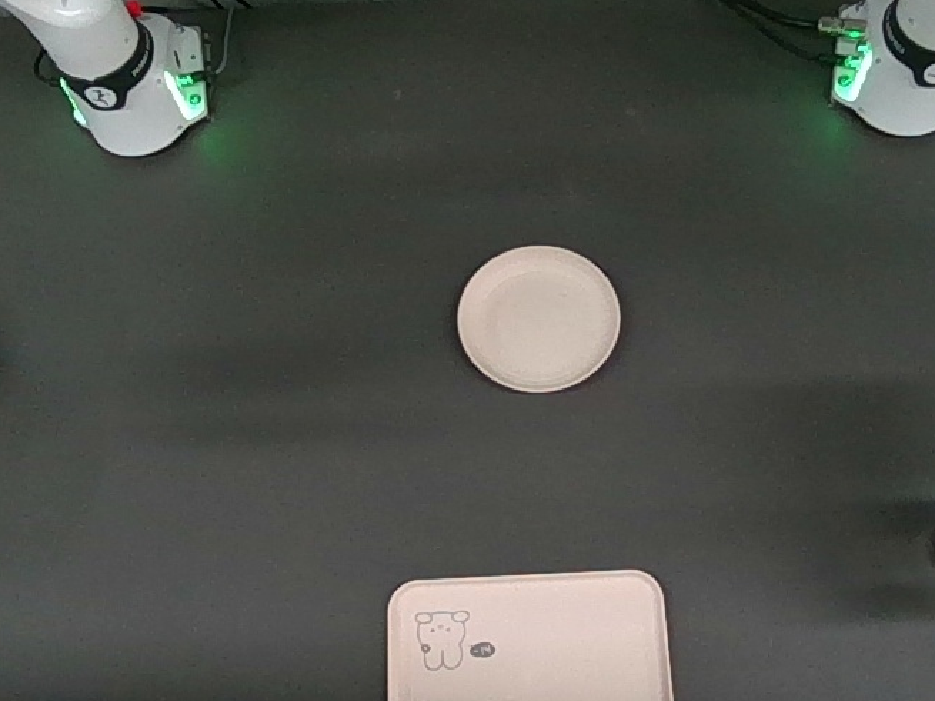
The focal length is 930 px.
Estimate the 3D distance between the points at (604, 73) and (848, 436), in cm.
58.8
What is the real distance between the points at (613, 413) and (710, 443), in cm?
11.8
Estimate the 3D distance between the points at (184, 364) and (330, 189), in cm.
30.2
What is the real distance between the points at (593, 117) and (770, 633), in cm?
69.7
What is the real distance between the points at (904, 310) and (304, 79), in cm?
85.5
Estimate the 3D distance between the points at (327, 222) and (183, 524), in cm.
42.8
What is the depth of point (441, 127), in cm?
125.0
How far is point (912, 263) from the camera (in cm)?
116.0
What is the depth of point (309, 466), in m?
1.105
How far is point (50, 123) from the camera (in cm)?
129.2
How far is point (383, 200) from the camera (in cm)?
122.5
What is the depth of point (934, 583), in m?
1.020
